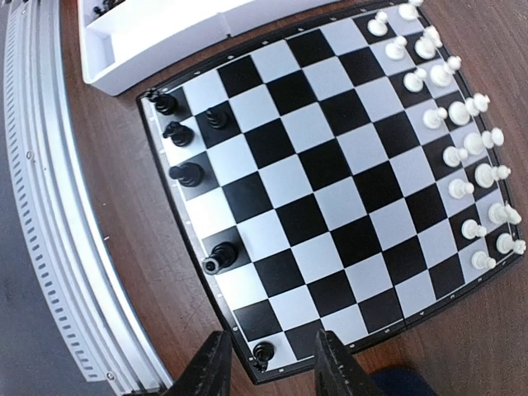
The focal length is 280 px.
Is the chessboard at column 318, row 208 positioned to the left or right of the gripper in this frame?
Looks like right.
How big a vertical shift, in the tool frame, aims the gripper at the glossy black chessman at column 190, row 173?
Nudge it 20 millimetres up.
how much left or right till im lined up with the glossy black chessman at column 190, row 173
Roughly 61 millimetres left for the glossy black chessman at column 190, row 173.
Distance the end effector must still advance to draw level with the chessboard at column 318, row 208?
123 millimetres forward.
